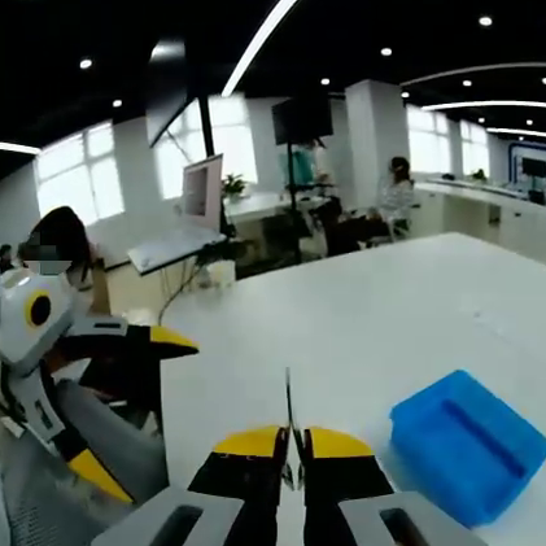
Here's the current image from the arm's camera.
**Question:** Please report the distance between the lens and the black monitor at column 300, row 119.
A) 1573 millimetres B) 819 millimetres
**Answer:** A

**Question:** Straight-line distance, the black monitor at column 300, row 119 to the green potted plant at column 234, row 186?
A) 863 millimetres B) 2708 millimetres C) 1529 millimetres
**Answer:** C

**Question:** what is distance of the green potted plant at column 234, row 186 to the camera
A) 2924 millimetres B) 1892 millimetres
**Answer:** A

